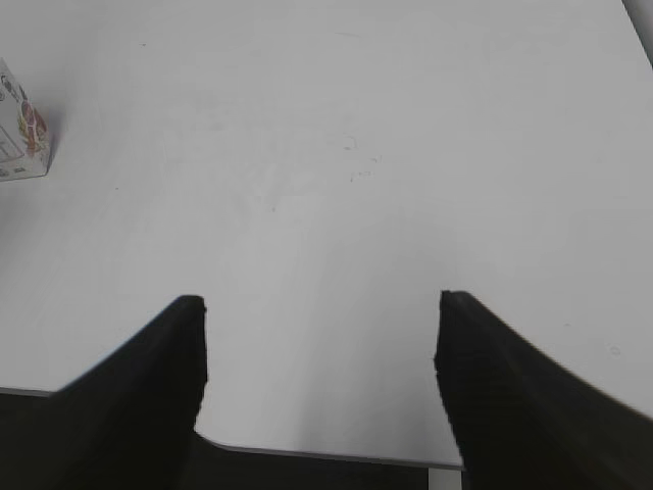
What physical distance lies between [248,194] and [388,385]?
19.9cm

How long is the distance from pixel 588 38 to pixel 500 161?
0.218m

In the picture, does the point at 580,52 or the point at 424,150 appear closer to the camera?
the point at 424,150

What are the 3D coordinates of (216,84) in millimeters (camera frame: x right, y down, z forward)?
(-115, -146, 516)

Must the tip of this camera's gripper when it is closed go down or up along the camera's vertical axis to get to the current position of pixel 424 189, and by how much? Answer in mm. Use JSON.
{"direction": "up", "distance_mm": 58}

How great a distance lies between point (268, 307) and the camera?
376mm

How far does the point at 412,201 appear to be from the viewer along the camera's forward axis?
43.0cm

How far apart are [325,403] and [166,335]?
262mm

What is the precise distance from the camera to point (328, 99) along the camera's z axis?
0.503 metres

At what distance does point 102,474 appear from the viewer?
6.7cm

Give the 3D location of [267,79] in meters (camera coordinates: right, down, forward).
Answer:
(-0.063, -0.153, 0.520)

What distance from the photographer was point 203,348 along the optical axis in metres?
0.117

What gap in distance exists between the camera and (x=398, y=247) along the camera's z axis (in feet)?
1.326

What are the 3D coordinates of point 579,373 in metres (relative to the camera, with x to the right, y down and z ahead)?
(0.172, 0.101, 0.347)

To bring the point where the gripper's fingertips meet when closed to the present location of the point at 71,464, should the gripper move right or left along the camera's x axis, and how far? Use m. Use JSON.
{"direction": "left", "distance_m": 0.029}

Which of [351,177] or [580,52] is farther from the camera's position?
[580,52]

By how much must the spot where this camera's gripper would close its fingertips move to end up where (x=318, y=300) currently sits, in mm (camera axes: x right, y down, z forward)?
(-6, 31, 258)

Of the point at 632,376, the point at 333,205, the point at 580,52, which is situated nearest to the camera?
the point at 632,376

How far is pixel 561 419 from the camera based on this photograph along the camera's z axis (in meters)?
0.070

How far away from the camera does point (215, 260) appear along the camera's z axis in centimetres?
39.9

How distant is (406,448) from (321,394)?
0.209 feet

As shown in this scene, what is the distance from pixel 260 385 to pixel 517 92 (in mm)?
375

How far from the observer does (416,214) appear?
42.3 cm

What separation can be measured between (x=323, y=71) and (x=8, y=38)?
14.03 inches

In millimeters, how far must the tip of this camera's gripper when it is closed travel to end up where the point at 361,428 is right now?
234

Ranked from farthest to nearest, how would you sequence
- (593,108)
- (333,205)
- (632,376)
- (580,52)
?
1. (580,52)
2. (593,108)
3. (333,205)
4. (632,376)
